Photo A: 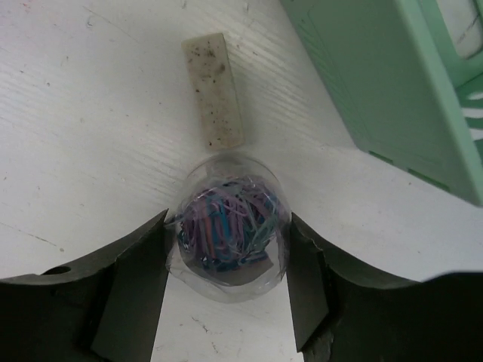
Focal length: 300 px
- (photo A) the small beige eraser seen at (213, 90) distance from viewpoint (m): 0.144
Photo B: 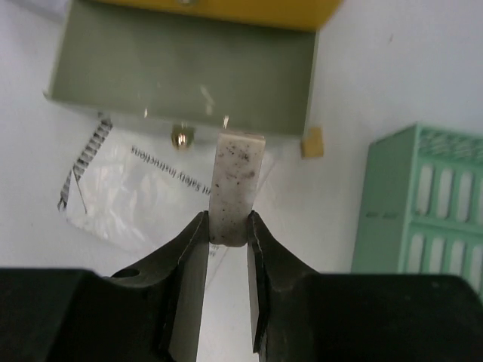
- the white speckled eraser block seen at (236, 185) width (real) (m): 0.021
